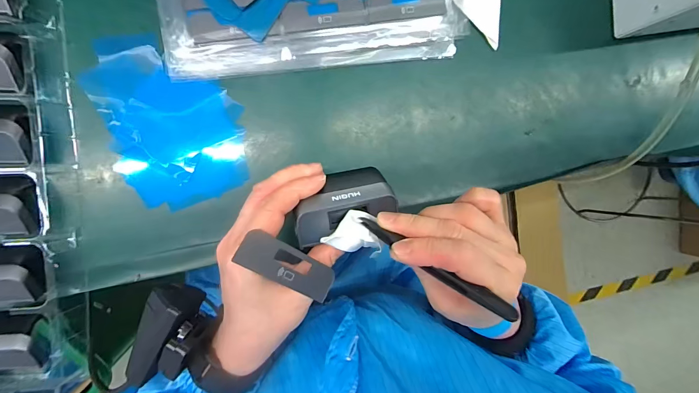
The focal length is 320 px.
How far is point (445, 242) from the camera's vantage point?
7.17 inches

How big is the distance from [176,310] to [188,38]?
8.57 inches

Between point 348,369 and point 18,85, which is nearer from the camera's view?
point 348,369

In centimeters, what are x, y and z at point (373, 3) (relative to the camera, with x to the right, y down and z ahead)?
(2.2, -17.2, 28.5)

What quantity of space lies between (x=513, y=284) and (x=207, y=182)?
0.265 meters

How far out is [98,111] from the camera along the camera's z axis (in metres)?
0.281

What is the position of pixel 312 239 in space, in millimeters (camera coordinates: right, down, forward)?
(-25, 29, 221)

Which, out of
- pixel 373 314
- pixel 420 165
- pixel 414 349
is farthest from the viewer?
pixel 420 165

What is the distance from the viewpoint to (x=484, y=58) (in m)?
0.319

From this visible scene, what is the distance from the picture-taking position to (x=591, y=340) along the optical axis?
135.8cm

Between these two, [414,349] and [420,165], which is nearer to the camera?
[414,349]

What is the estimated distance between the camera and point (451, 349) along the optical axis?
0.794ft

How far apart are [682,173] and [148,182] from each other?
1.077 meters

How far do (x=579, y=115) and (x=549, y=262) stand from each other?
0.618 m

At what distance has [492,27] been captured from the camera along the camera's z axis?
0.311 meters

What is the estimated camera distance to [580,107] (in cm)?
34.0

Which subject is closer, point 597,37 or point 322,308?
point 322,308

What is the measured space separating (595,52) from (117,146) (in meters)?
0.478

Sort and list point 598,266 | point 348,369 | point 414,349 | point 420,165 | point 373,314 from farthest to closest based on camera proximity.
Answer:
point 598,266
point 420,165
point 373,314
point 414,349
point 348,369

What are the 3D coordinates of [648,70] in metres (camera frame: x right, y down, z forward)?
(0.316, -0.133, 0.334)

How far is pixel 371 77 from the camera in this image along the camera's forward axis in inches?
12.02

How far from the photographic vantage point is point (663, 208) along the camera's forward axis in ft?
3.726

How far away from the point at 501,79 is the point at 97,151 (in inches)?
15.29
